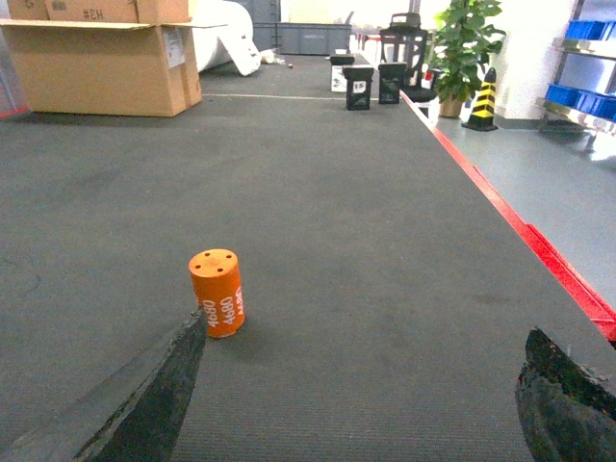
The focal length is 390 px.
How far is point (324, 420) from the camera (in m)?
0.314
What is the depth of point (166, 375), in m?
0.080
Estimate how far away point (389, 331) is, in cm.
39.6
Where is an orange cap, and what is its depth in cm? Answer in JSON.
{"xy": [218, 292], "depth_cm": 35.3}
